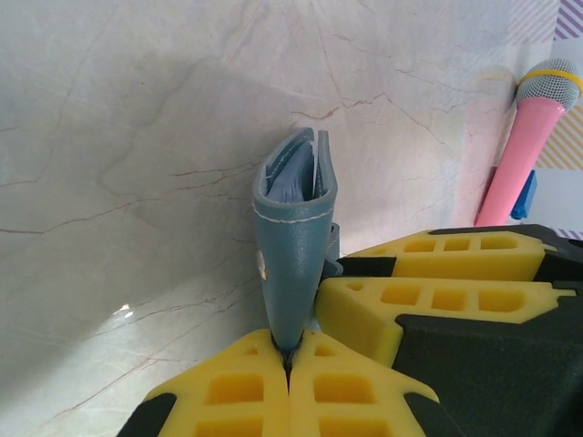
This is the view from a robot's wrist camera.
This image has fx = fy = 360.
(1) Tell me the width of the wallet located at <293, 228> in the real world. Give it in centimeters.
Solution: 1.5 centimetres.
